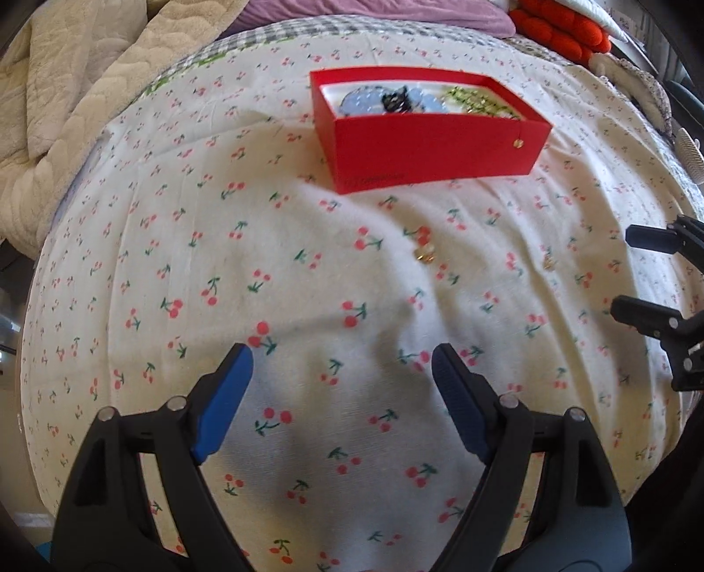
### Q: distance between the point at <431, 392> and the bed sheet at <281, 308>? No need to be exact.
Straight line: 8 centimetres.

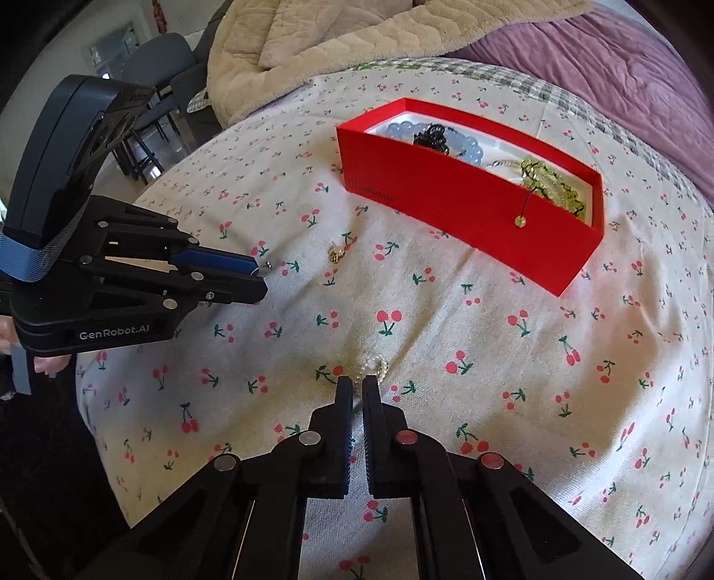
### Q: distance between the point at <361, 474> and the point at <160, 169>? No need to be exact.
Straight line: 161 centimetres.

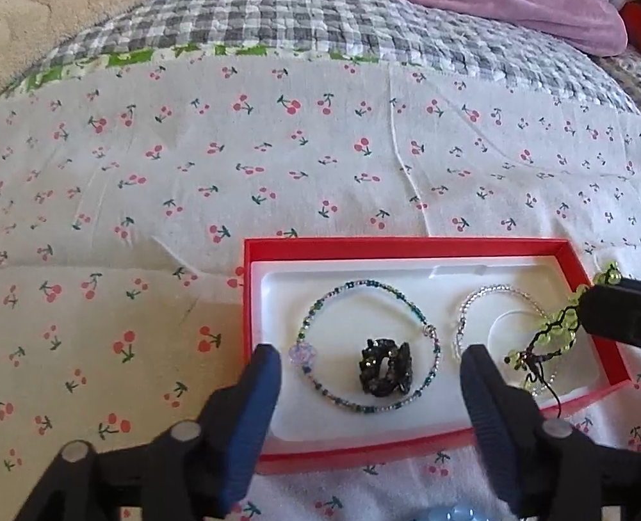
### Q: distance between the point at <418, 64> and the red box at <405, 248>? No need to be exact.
Straight line: 21 centimetres.

